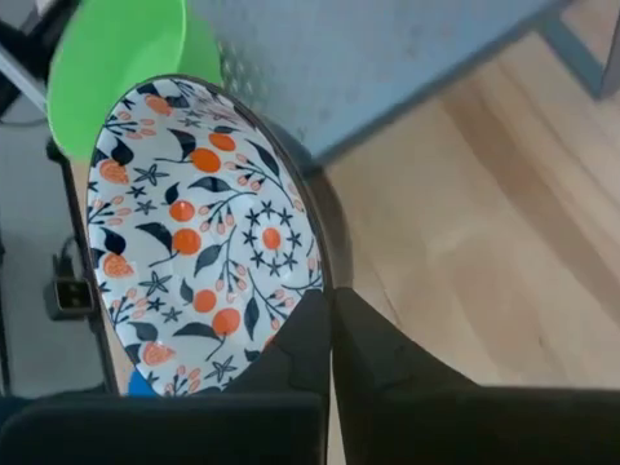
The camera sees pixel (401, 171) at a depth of 14in.
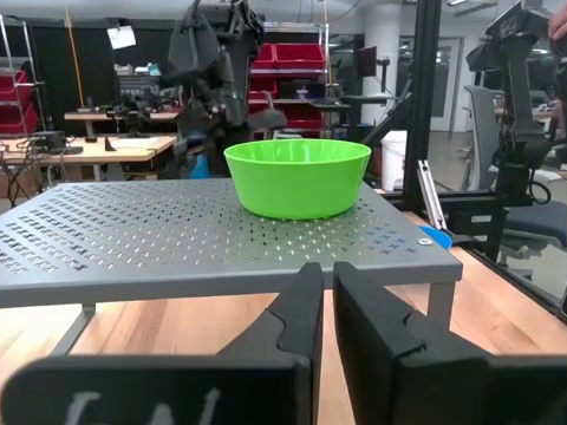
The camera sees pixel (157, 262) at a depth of 9in.
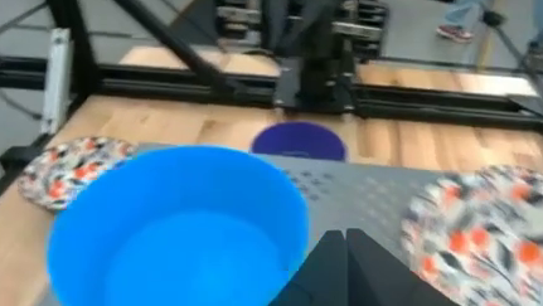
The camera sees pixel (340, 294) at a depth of 3in.
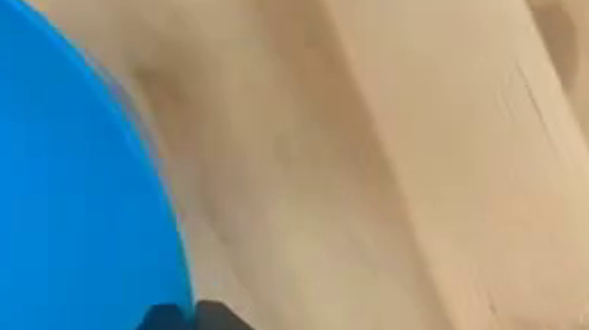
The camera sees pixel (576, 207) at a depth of 8in.
